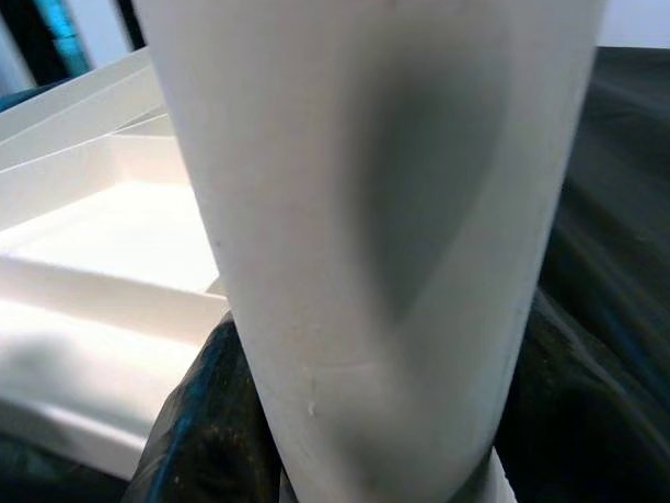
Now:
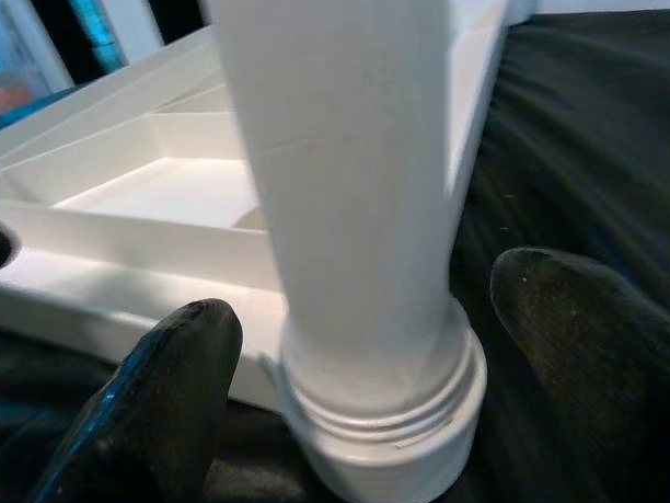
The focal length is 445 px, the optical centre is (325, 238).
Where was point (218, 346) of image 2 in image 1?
on the gripper
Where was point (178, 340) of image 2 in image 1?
on the gripper
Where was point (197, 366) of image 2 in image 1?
on the gripper
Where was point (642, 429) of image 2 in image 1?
on the gripper
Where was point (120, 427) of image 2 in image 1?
on the gripper
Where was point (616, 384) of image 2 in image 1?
on the gripper
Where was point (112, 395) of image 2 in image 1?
on the gripper
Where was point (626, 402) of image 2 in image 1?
on the gripper
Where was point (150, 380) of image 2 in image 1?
on the gripper
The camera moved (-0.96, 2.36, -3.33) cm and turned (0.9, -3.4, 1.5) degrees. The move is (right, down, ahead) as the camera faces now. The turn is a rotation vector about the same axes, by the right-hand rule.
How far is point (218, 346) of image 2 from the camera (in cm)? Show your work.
In image 1: it moves with the camera, so can't triangulate
Depth by eye: about 8.7 cm
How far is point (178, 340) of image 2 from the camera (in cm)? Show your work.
In image 1: it moves with the camera, so can't triangulate
Depth by eye: about 7.5 cm
